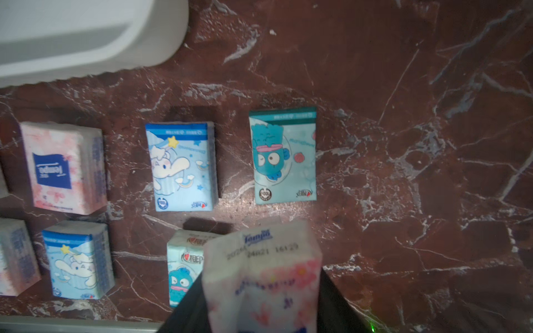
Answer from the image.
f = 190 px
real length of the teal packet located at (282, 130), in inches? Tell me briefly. close to 2.8 inches
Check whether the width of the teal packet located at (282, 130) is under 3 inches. yes
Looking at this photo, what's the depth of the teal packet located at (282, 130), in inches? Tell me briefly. Somewhere near 5.7 inches.
